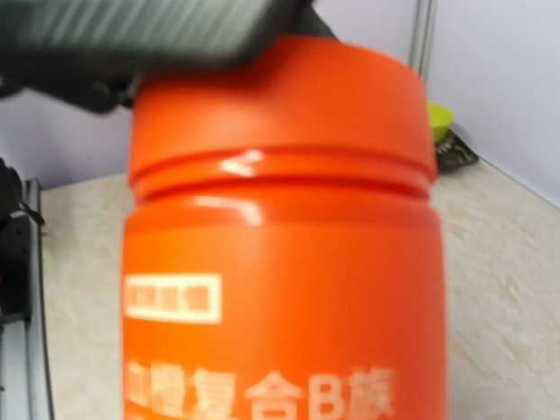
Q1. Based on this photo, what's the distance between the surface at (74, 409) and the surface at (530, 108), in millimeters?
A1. 751 millimeters

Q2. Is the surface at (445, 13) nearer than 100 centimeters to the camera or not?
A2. yes

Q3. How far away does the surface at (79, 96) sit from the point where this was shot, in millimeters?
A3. The depth is 113 millimeters.

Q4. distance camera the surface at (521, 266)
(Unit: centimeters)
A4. It's roughly 53.1 centimeters from the lens.

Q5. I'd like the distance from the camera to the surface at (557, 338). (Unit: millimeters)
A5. Somewhere near 436 millimeters.

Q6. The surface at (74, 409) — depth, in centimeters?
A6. The surface at (74, 409) sits about 36.5 centimeters away.

